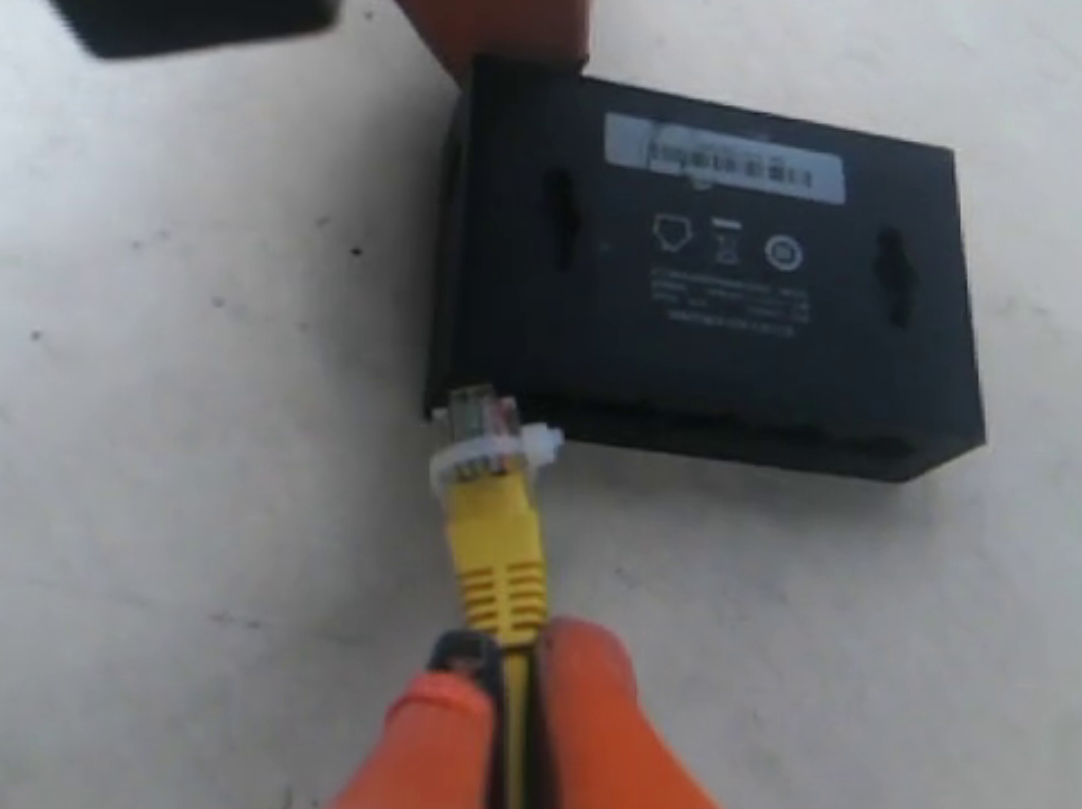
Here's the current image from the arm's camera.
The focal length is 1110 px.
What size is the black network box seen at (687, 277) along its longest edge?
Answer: 8.3 cm or so.
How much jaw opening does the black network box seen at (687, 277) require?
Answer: Maybe 5.5 cm.
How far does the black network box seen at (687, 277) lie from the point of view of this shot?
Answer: Somewhere near 16.2 cm.
